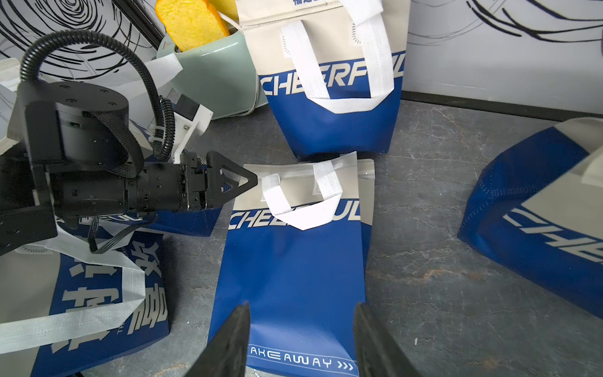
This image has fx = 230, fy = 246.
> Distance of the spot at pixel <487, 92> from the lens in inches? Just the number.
16.7
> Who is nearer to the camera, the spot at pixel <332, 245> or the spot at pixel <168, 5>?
spot at pixel <332, 245>
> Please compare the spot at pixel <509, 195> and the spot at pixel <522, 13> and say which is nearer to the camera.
spot at pixel <509, 195>
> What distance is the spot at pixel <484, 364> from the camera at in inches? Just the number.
11.8
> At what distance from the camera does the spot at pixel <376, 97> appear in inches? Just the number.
10.3
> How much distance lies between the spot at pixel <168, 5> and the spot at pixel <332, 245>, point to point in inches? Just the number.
17.8
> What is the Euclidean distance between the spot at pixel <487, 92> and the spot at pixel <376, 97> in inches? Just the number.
12.5
